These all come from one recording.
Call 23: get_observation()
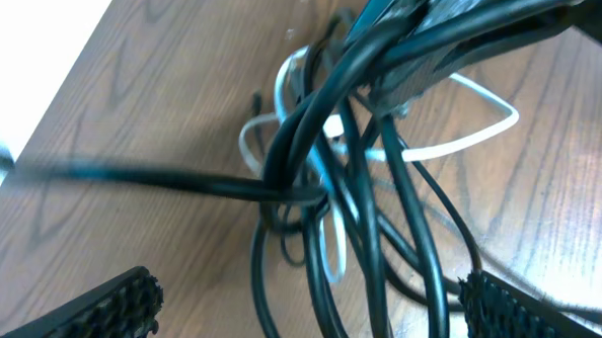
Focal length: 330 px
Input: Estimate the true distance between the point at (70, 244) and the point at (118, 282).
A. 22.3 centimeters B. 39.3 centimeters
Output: B
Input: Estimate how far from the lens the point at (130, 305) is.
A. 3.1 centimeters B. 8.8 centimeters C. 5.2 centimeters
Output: B
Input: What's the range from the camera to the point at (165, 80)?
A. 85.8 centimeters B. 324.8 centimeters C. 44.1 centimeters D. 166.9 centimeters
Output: C
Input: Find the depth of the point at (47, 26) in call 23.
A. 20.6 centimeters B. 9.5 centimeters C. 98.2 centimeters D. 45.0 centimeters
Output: D
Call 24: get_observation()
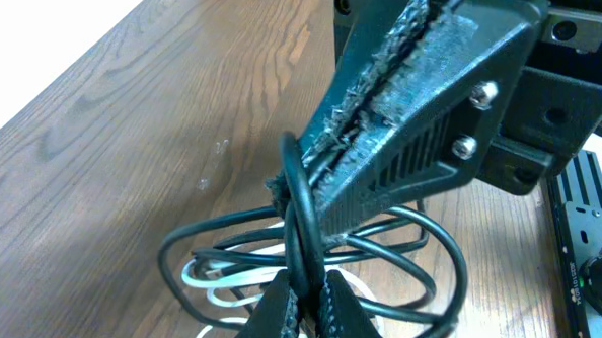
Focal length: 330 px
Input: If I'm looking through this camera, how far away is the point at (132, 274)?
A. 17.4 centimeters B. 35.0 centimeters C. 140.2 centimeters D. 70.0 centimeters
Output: B
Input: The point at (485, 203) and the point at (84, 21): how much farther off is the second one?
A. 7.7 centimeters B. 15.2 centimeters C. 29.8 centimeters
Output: B
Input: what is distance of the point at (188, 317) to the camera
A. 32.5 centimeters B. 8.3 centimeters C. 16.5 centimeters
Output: A
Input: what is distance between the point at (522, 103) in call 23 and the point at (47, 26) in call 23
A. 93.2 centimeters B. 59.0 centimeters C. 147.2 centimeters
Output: B
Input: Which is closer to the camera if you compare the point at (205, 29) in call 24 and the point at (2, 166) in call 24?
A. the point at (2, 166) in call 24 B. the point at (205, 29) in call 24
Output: A
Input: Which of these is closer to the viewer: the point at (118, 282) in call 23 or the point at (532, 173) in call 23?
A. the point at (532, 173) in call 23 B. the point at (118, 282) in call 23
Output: B
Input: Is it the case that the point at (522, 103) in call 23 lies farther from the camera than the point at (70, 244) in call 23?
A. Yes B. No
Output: B
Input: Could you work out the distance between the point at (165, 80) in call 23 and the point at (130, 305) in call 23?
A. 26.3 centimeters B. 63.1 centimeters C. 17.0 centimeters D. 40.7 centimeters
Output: D
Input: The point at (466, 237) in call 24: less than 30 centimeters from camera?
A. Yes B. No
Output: B
